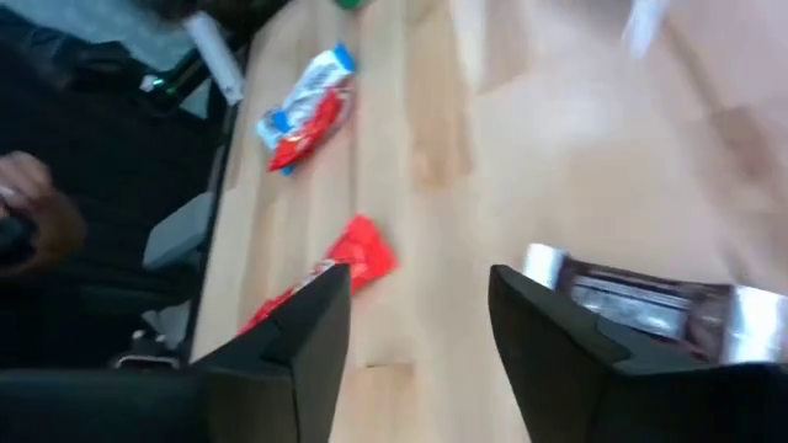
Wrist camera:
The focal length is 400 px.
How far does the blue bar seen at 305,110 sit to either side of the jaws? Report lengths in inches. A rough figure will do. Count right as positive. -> -3
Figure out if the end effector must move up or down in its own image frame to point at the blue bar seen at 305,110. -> up
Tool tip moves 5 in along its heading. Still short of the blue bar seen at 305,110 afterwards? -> Yes
